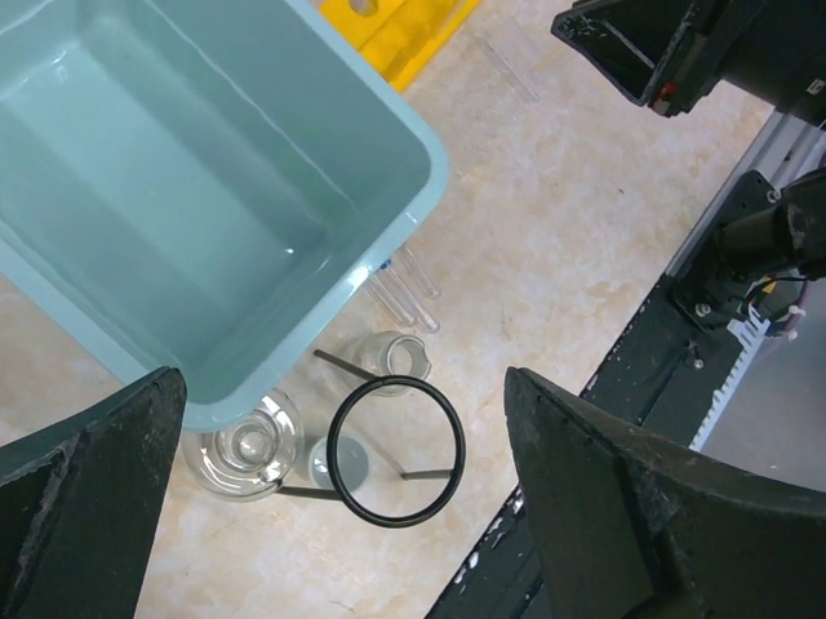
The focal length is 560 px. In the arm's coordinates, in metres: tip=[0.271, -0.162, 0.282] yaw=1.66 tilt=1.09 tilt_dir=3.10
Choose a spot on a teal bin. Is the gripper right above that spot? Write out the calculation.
Teal bin: pixel (163, 148)
Going straight down, the gripper lands at: (259, 405)
Offset right in the picture ≈ -0.073 m
Offset up in the picture ≈ 0.189 m
Picture right, in the arm's axes = (cos(yaw), sin(yaw)) = (cos(1.66), sin(1.66)) = (-0.089, 0.996)
Picture up, in the arm's axes = (-sin(yaw), cos(yaw)) = (-0.996, -0.089)
Move = offset right × picture right + offset up × picture up = -0.073 × (-0.089, 0.996) + 0.189 × (-0.996, -0.089) = (-0.182, -0.090) m
Target = tip + move = (0.271, -0.162) + (-0.182, -0.090) = (0.089, -0.252) m
Distance to move = √((-0.182)² + (-0.090)²) = 0.203 m
Lined up (within 0.02 m)? 0.203 ≥ 0.02, so no
